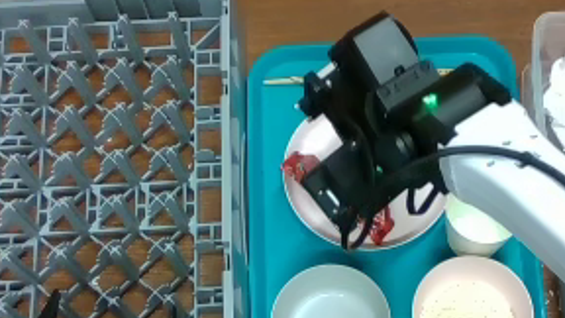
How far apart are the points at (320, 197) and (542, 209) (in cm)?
29.2
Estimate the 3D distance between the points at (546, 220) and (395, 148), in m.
0.137
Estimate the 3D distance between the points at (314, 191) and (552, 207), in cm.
29.8
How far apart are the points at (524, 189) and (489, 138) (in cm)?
5.1
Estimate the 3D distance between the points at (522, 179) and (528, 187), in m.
0.008
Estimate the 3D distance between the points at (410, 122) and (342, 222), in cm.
20.6
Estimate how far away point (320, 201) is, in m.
0.799
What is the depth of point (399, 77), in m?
0.677
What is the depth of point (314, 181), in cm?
80.0
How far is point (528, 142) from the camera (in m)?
0.580
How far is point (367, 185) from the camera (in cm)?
79.2
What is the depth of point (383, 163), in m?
0.740
